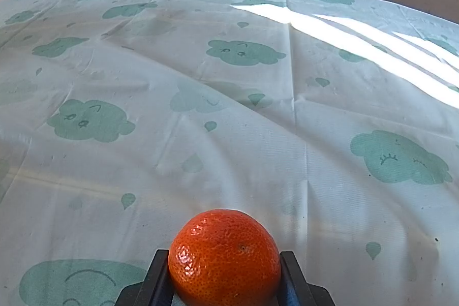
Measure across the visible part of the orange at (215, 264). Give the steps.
True span ≈ 3.8 cm
Opposite edges: (168, 264), (279, 264)
Span in pixels = 279 - 168 = 111 px
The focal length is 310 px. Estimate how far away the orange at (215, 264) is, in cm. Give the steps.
Depth = focal length × true span / span in pixels = 310 × 3.8 / 111 = 10.6 cm
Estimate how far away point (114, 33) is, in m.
0.275
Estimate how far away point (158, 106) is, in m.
0.197
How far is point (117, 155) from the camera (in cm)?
16.9
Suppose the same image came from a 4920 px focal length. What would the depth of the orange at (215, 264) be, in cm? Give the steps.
Depth = focal length × true span / span in pixels = 4920 × 3.8 / 111 = 168.4 cm
